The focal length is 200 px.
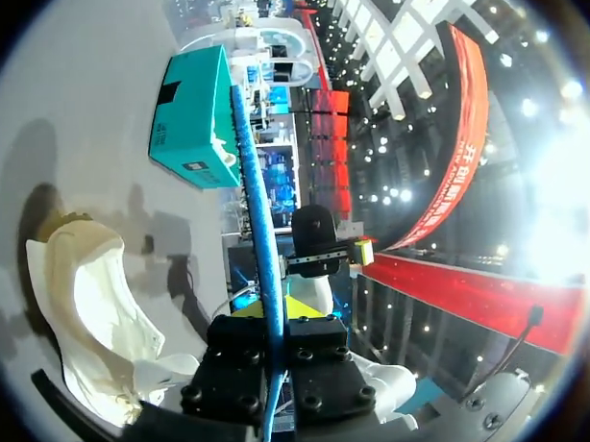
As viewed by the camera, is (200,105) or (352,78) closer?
(200,105)

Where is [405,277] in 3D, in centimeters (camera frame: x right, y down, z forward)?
(283.2, 141.6, 448.6)

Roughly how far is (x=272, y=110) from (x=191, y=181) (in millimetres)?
7290

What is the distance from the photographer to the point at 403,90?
183.53 inches

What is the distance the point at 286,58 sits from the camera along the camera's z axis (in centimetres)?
480.9

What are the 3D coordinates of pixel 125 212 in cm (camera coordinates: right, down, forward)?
(-27.5, -1.4, 24.6)

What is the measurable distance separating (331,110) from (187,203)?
7.966 meters

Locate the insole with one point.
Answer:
[255, 176]

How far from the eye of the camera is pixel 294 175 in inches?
278.19

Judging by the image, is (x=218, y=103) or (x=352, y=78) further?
(x=352, y=78)

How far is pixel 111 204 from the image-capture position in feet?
0.690

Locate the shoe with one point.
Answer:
[93, 309]

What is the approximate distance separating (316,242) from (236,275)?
236.2 centimetres

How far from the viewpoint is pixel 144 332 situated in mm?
138

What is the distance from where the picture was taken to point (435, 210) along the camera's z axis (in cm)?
394.4

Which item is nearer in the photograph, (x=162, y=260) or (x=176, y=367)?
(x=176, y=367)

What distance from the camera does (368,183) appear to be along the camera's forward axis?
7.079 meters

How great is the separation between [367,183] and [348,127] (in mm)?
2358

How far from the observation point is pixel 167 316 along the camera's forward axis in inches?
13.18
